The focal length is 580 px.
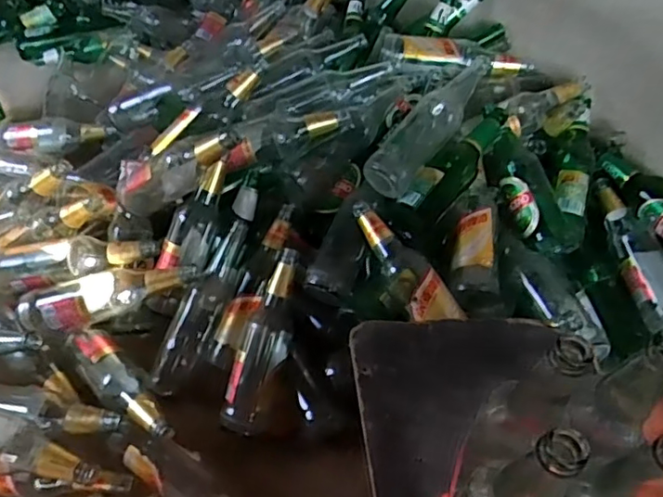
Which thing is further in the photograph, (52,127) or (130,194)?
(52,127)

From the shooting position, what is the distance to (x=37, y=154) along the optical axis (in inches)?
45.95

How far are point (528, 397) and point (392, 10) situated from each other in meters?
1.015

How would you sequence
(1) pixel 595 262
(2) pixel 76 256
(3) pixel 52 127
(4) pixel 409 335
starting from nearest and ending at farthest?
(4) pixel 409 335, (2) pixel 76 256, (1) pixel 595 262, (3) pixel 52 127

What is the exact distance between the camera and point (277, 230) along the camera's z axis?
35.10 inches

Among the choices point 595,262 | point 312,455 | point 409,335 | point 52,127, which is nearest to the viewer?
point 409,335

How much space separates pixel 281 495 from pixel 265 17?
1.002 metres

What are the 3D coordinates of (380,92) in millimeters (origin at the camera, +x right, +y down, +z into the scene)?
(85, -272, 1005)

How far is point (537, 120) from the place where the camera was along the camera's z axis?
1.017 metres

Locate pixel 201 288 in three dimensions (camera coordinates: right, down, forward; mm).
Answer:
(-193, 60, 859)

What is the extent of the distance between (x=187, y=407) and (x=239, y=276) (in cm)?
20.5

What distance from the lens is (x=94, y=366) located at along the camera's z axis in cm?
82.0

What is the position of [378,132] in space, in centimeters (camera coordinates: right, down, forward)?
(7.9, -19.5, 96.9)

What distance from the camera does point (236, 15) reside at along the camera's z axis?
1461 millimetres

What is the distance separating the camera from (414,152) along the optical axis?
92.8 centimetres

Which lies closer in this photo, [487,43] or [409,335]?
[409,335]

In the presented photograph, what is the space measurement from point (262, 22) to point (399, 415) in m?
0.978

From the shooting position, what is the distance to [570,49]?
1.090 m

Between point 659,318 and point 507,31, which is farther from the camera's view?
point 507,31

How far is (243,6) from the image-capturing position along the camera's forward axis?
146.4cm

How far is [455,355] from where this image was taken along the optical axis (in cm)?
70.2

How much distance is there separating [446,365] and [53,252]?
0.608m

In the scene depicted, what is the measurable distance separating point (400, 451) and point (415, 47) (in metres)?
0.722
